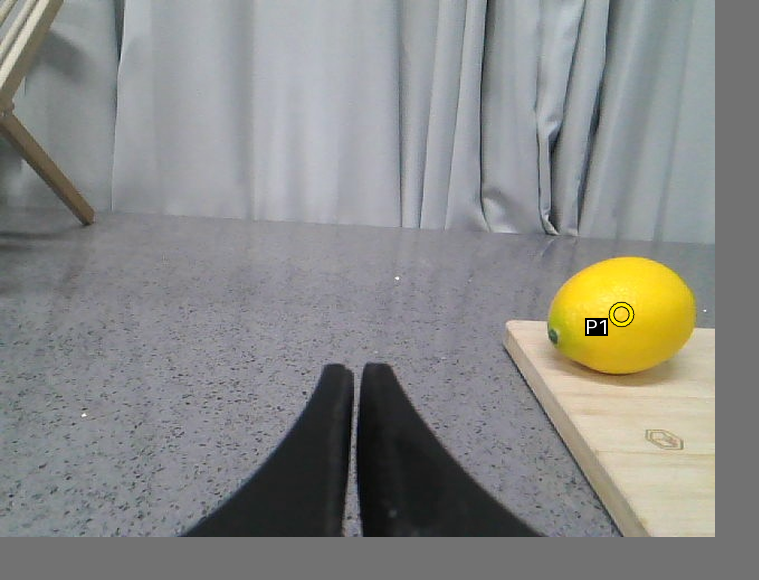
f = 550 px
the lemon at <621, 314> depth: 304 millimetres
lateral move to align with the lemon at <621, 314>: right by 147 millimetres
